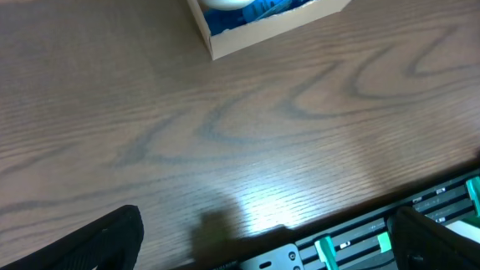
tool-frame move to the tape roll (centimetres; use signs: + is right and up and forward)	(-4.0, +6.5, +27.6)
